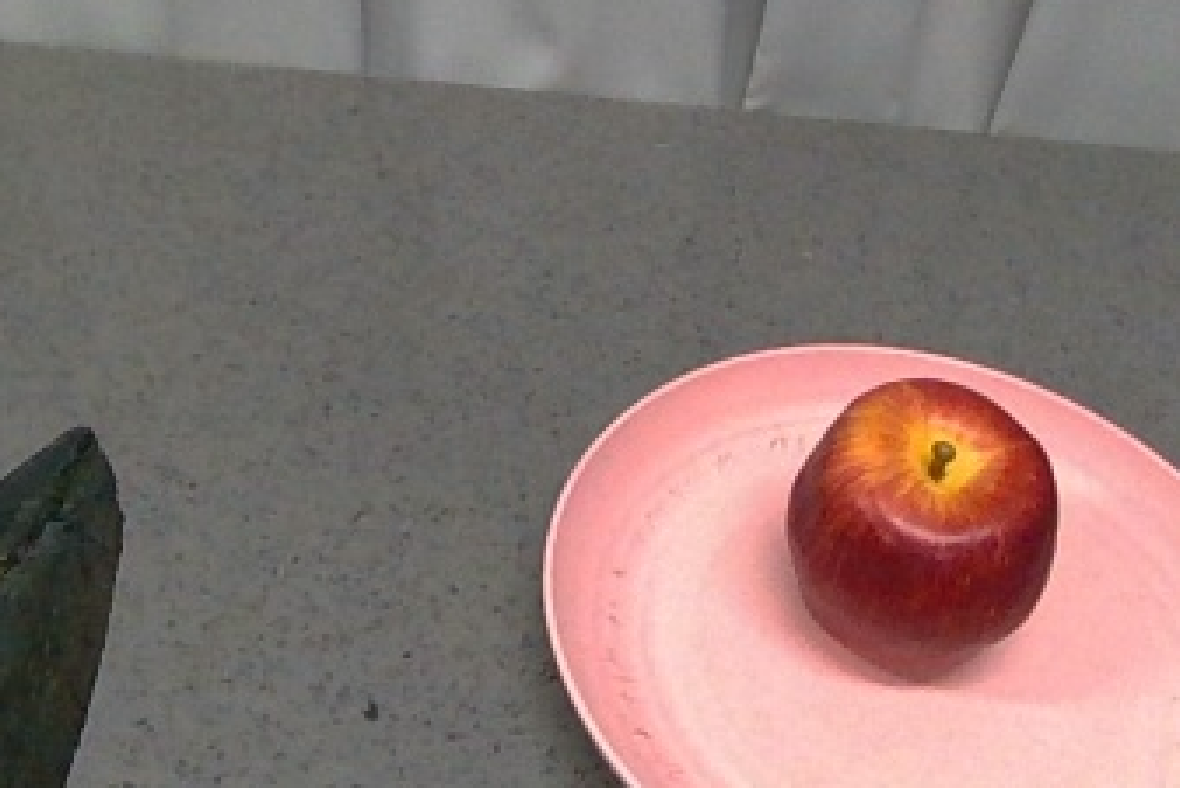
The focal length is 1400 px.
Q: How far is the apple from where the picture was taken? Round it.
A: 40cm
Q: need width of the apple
Round it.
A: 7cm
